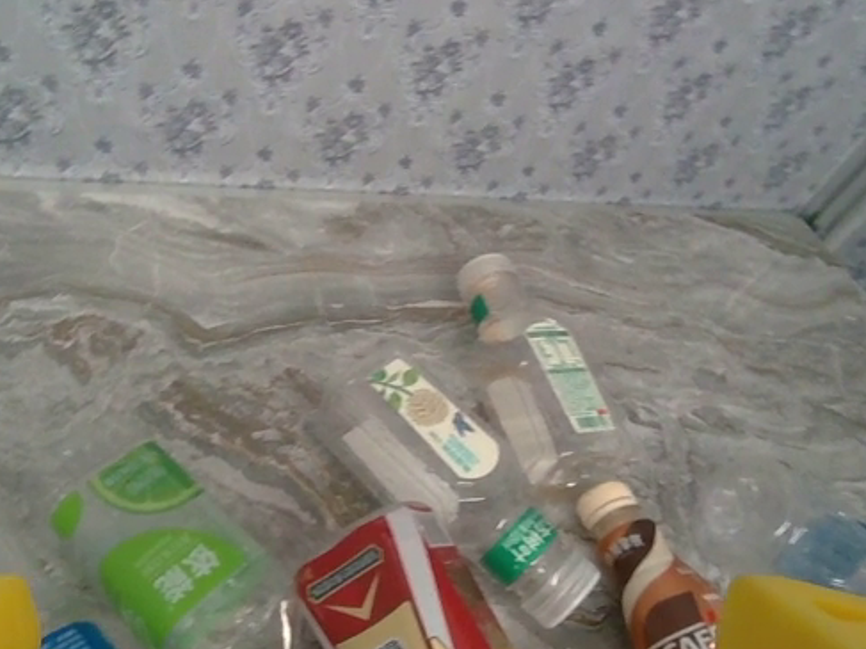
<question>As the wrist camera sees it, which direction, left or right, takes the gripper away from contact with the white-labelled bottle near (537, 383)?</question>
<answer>left</answer>
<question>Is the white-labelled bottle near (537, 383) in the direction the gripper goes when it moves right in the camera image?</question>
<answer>yes</answer>
